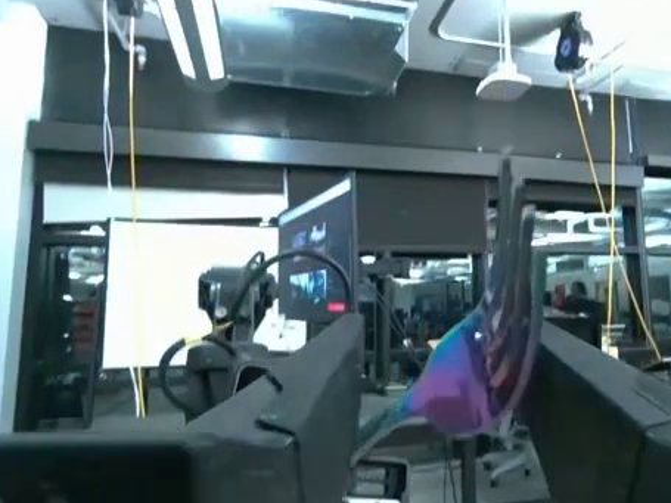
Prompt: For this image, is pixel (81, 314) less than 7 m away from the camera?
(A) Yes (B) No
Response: A

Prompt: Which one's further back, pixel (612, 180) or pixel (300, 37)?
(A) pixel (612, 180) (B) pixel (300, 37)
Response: A

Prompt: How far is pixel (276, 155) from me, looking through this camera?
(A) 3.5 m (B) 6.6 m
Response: A

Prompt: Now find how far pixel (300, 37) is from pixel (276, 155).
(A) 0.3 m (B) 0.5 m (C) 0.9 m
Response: C

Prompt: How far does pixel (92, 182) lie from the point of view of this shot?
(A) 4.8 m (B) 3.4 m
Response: B

